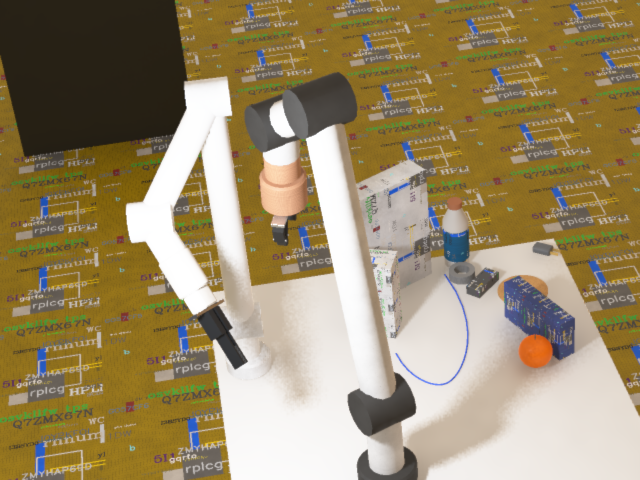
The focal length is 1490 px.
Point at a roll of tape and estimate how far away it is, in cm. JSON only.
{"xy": [461, 277], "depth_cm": 307.3}
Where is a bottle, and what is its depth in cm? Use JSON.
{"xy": [455, 233], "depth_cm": 307.7}
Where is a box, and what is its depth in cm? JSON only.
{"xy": [482, 282], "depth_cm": 304.9}
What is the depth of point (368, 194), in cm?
292.1
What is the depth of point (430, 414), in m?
2.769
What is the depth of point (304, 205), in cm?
258.2
